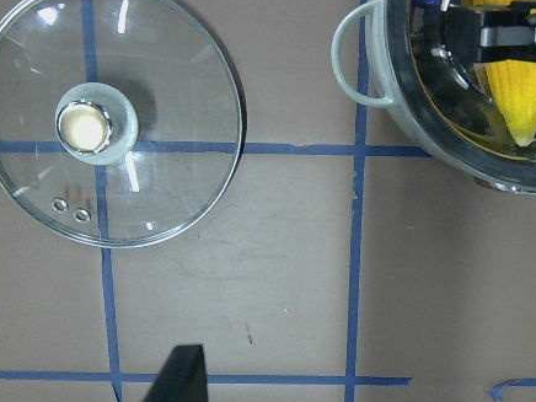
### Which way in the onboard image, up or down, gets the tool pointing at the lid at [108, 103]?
up

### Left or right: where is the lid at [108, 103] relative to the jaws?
left

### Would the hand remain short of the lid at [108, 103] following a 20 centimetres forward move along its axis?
yep

